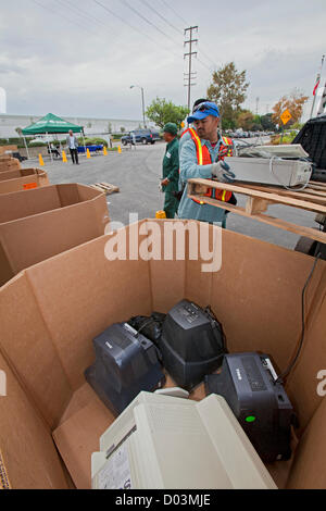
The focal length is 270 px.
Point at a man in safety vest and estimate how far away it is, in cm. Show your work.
Pixel: (204, 163)
Edges: (204, 221), (205, 101)
Apparent span = √((205 - 204)² + (221 - 101)²) = 120 px
True span ≈ 94.0 cm
Depth = focal length × true span / apparent span = 270 × 94.0 / 120 = 211.5 cm
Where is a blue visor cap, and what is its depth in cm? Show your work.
Pixel: (203, 112)
Edges: (187, 119), (217, 107)
Apparent span = √((217 - 187)² + (119 - 107)²) = 32 px
True span ≈ 24.3 cm
Depth = focal length × true span / apparent span = 270 × 24.3 / 32 = 205.0 cm
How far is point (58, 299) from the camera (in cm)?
165.5
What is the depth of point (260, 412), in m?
1.406
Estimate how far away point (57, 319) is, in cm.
167.5
